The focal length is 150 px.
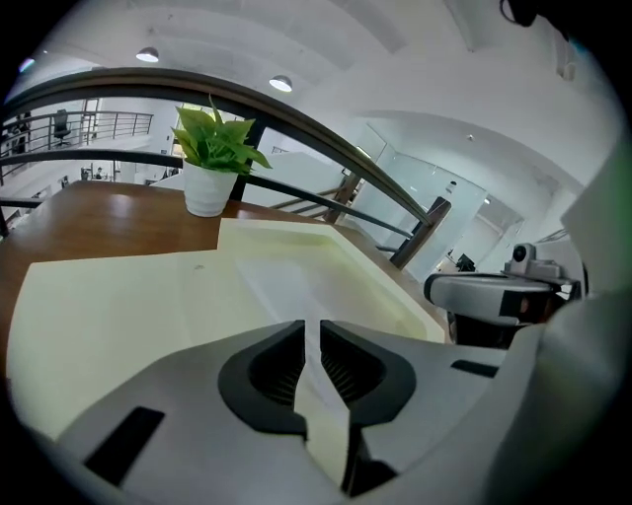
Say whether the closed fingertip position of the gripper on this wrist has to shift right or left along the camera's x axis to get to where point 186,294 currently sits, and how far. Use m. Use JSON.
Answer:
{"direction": "left", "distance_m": 0.150}

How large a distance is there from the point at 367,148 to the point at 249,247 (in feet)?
13.45

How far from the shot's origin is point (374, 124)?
265.1 centimetres

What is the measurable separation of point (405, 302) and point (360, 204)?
418.7cm

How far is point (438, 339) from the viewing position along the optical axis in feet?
0.54

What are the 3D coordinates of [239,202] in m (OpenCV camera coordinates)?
(-0.207, -0.131, 0.375)

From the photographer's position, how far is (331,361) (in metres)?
0.09

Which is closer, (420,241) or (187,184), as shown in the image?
(187,184)

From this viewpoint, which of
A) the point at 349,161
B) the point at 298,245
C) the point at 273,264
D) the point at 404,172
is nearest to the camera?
the point at 273,264

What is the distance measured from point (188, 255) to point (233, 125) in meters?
0.20

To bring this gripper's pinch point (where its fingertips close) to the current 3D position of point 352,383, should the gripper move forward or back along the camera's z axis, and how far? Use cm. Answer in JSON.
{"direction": "back", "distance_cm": 4.3}

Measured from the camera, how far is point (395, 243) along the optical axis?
11.289 ft

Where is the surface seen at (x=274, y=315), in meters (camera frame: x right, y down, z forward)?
(-0.048, 0.077, 0.166)

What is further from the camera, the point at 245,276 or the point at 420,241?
the point at 420,241

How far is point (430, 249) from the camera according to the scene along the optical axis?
276.2 centimetres

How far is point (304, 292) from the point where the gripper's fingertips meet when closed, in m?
0.11

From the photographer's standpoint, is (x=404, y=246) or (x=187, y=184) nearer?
(x=187, y=184)

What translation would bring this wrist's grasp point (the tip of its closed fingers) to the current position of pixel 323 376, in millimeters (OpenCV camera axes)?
(1, 73, 13)

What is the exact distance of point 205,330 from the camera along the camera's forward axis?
0.380 ft

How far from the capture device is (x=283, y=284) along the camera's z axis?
0.21 meters

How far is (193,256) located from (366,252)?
0.47 meters

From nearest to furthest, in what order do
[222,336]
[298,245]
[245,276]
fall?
[222,336], [245,276], [298,245]

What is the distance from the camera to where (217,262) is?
185 millimetres

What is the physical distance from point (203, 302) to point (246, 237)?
0.11 meters

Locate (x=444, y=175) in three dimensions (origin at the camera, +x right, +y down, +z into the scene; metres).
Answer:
(2.893, -1.680, 2.484)

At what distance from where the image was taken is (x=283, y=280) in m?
0.22

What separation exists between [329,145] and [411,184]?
3753 mm
